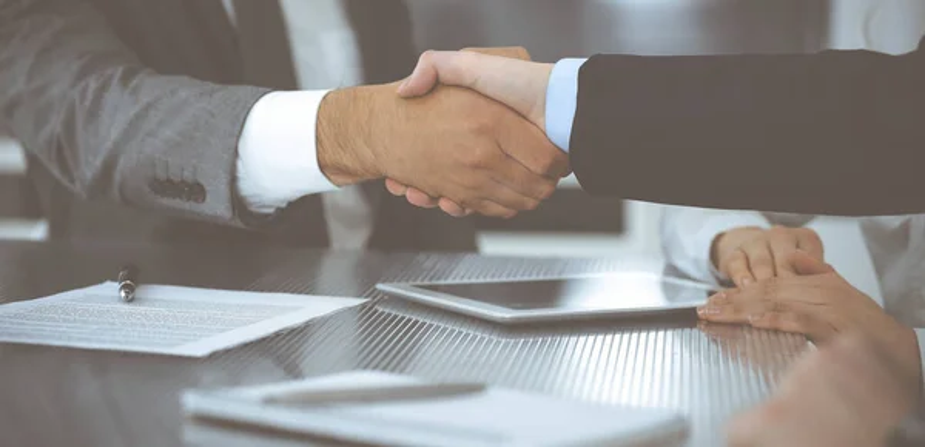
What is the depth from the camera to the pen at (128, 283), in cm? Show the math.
Edges: (127, 264), (127, 303)
Actual size parallel to the image plane: about 3.7 cm
Size in pixels = 303 - 264 = 39 px
Focal length: about 1010 px
Depth = focal length * actual size / size in pixels = 1010 * 3.7 / 39 = 95.8 cm
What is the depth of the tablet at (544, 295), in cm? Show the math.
Edges: (422, 303), (714, 291)
Actual size parallel to the image plane: about 27.3 cm
Size in pixels = sqrt((714 - 422)^2 + (303 - 291)^2) = 292 px
Depth = focal length * actual size / size in pixels = 1010 * 27.3 / 292 = 94.4 cm
